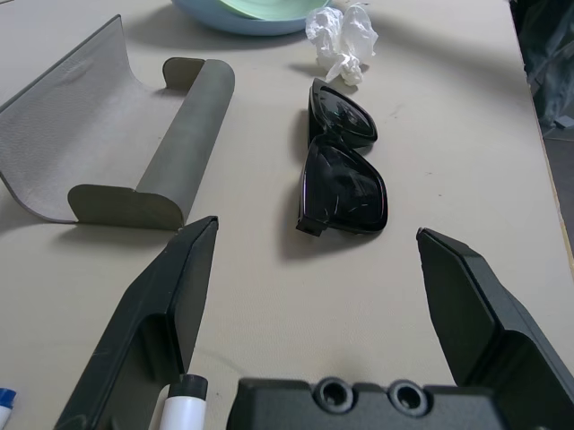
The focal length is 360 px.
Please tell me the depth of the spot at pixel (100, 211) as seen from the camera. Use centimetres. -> It's about 17.6 centimetres away.
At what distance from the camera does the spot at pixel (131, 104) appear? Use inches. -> Around 10.3 inches.
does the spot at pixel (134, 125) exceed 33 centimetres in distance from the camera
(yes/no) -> no
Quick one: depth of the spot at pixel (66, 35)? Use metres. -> 0.366 metres or so.
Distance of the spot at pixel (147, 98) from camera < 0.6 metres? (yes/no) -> yes
